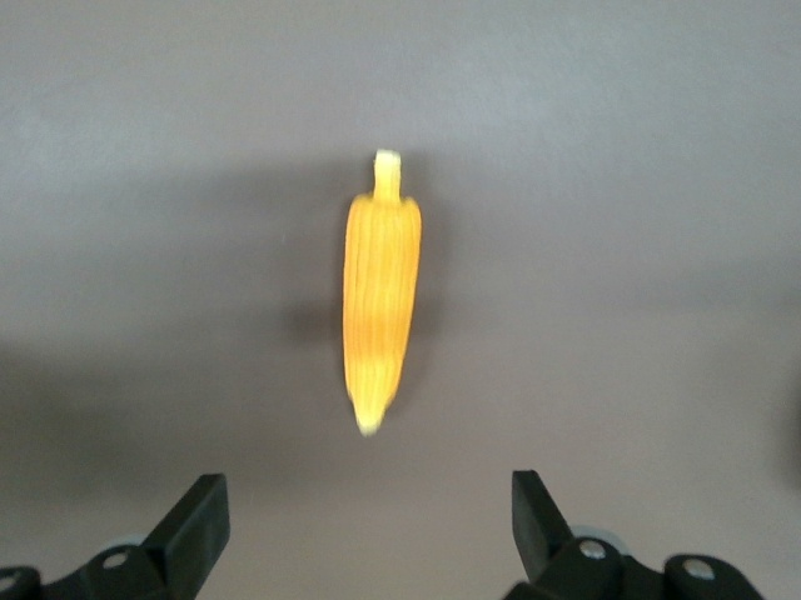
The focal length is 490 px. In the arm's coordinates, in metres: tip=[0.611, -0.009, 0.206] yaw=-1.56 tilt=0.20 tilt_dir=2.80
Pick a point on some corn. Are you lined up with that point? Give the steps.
Corn: pixel (379, 294)
Where the gripper would land: (403, 309)
Offset right in the image ≈ -0.015 m
Offset up in the image ≈ 0.013 m
Image right, in the arm's axes = (cos(yaw), sin(yaw)) = (cos(-1.56), sin(-1.56)) = (0.011, -1.000)
Image up, in the arm's axes = (-sin(yaw), cos(yaw)) = (1.000, 0.011)
Move = offset right * image right + offset up * image up = -0.015 * (0.011, -1.000) + 0.013 * (1.000, 0.011) = (0.013, 0.015) m
Goal = tip + move = (0.611, -0.009) + (0.013, 0.015) = (0.624, 0.006) m
Length of the move = sqrt(0.013^2 + 0.015^2) = 0.01985 m
Lined up (within 0.02 m)? 0.01985 < 0.02, so yes
